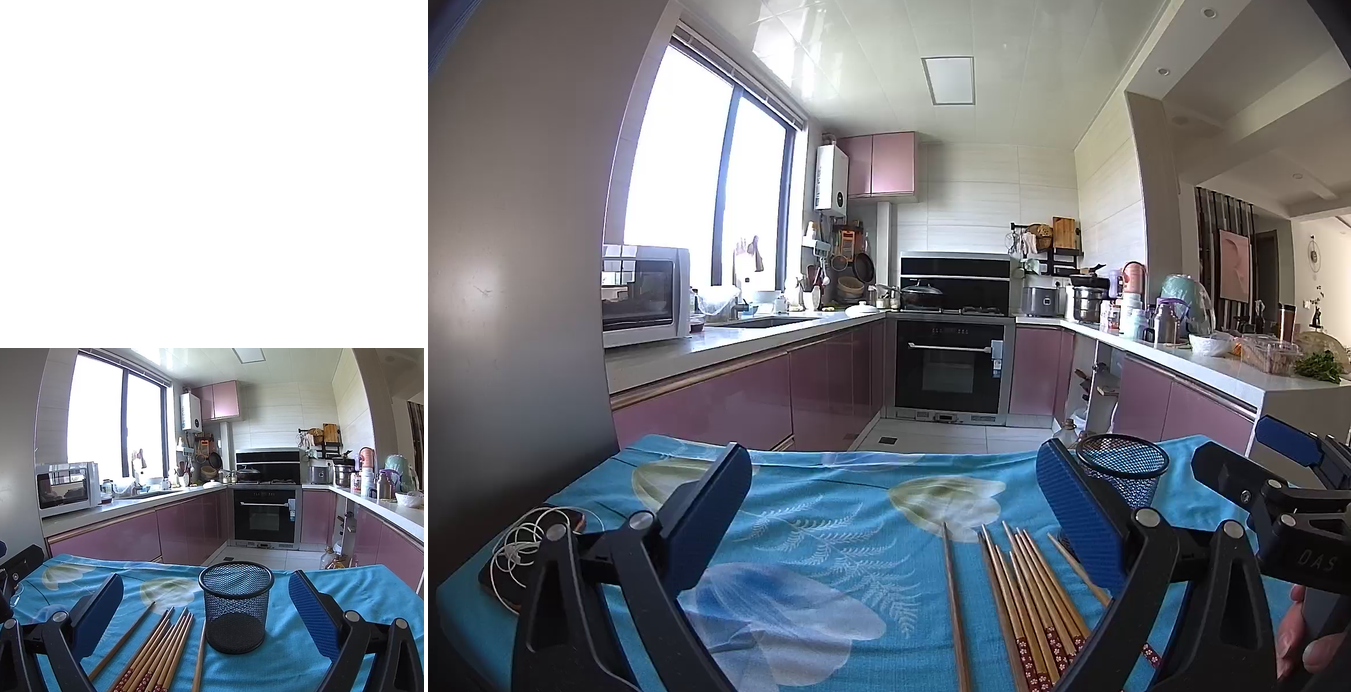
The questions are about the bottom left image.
Prompt: Could you estimate how far pixel (98, 550) is from the camera? No need to be exact.
Response: 0.8 m.

Prompt: How far back from the lens is the chopsticks at (154, 656)? No need to be exact.
Response: 0.2 m.

Prompt: Where along the depth axis is the black oven at (264, 515), counting from the camera? No need to be exact.
Response: 2.4 m.

Prompt: What distance separates pixel (166, 659) from the camera? No need to be exact.
Response: 0.2 m.

Prompt: the depth at pixel (240, 435)? No need to be exact.
Response: 2.8 m.

Prompt: Is pixel (253, 456) nearer the camera than pixel (153, 431), or is it the reverse?
Response: Pixel (153, 431).

Prompt: Please tell me the depth of pixel (208, 544) as seen from the camera. No need to be exact.
Response: 2.1 m.

Prompt: Where along the depth axis is pixel (101, 489), counting from the camera? No need to be exact.
Response: 1.5 m.

